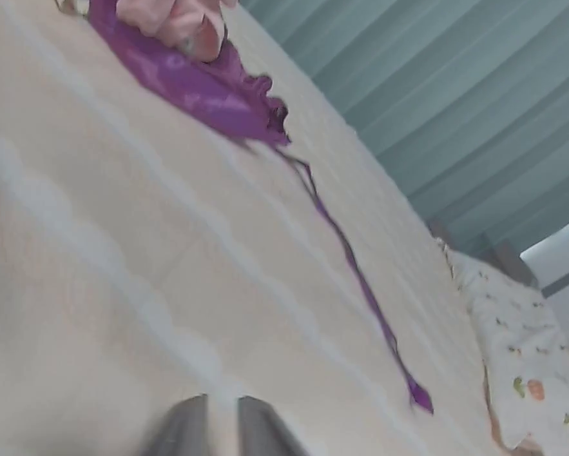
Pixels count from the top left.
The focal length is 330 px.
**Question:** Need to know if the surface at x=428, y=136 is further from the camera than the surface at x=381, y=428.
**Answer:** Yes

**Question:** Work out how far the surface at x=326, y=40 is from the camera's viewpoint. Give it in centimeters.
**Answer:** I'd say 121.1 cm.

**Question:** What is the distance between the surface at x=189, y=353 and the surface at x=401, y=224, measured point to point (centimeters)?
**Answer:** It comes to 65.6 cm.

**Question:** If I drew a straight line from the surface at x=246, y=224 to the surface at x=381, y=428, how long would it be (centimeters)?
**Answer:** Around 17.1 cm, point to point.

